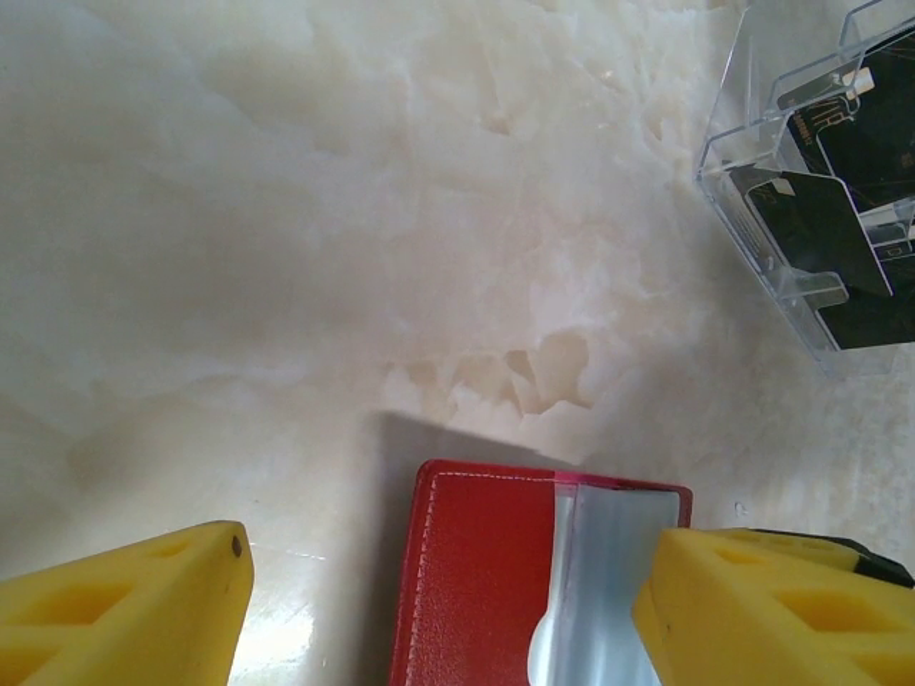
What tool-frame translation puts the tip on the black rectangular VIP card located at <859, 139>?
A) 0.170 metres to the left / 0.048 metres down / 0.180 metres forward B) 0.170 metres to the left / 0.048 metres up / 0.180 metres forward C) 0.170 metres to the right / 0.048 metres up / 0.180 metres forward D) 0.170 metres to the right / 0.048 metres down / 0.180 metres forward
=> C)
